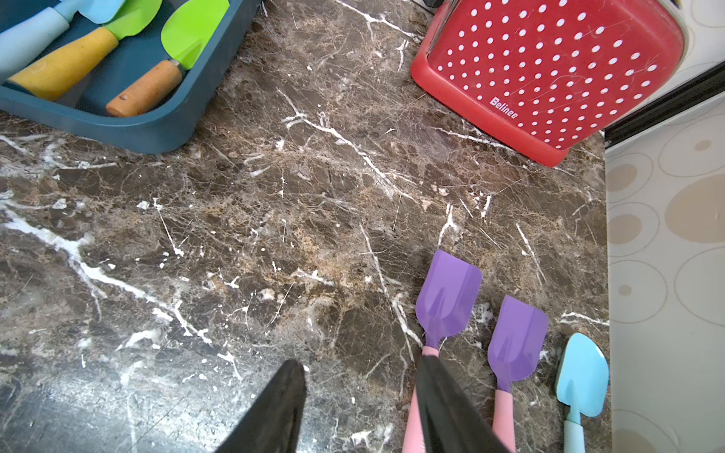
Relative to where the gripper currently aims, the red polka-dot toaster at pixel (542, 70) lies 215 millimetres right and 108 millimetres up.
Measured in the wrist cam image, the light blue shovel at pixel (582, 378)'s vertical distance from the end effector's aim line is 214 millimetres down.
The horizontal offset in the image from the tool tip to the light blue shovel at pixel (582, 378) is 276 millimetres right.
